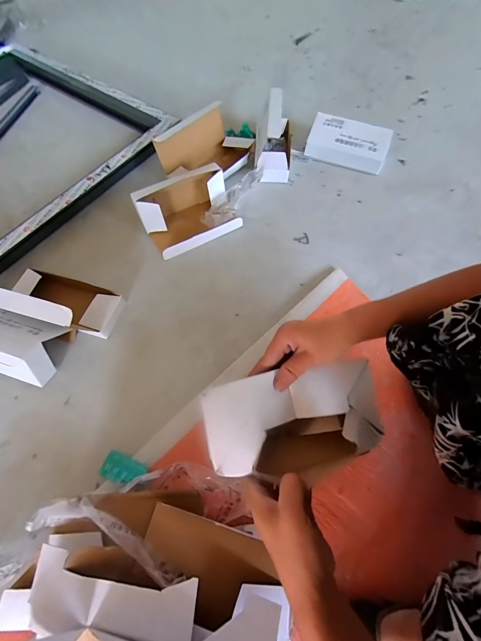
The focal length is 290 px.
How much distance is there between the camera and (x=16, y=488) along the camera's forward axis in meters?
0.472

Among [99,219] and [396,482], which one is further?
[99,219]

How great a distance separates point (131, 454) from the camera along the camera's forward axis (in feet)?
1.651

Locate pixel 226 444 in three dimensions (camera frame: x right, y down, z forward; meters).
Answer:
(-0.016, 0.145, 0.331)

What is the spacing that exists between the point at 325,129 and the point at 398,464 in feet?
2.847

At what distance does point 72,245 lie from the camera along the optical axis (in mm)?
701

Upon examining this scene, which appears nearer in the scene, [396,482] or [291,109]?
[396,482]

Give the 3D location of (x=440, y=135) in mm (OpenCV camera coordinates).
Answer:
(636, -586, 904)

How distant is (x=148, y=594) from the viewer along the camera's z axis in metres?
0.329

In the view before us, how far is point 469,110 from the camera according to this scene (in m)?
0.926

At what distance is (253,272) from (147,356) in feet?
1.018

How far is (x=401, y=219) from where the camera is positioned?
2.500ft

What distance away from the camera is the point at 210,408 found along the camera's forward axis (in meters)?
0.338

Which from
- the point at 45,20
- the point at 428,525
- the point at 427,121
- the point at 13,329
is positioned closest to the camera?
the point at 428,525

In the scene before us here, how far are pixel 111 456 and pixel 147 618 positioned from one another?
0.796ft

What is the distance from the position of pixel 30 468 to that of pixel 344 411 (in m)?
0.530

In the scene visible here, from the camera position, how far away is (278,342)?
0.353m

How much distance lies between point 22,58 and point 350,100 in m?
1.145

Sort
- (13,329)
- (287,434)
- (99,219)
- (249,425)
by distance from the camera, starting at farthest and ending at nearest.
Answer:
(99,219) > (13,329) > (287,434) > (249,425)

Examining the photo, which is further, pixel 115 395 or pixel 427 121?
pixel 427 121

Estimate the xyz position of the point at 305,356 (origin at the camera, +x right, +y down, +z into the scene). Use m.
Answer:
(0.078, 0.043, 0.342)

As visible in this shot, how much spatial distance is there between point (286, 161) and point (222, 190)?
20.1 centimetres

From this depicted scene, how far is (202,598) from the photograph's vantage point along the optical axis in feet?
1.157
